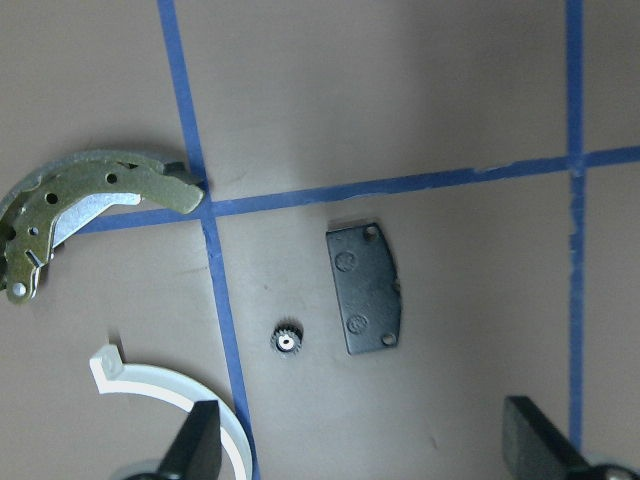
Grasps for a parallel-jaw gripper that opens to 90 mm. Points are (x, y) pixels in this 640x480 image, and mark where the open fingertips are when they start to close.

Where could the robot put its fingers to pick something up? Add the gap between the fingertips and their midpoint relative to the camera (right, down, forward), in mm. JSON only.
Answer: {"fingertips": [[120, 402], [165, 347]], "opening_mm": 64, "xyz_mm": [-143, 108, 364]}

